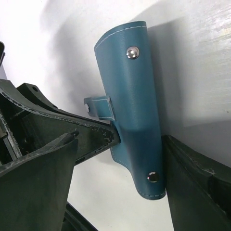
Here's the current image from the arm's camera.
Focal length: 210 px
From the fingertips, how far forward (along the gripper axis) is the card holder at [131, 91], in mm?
8 millimetres
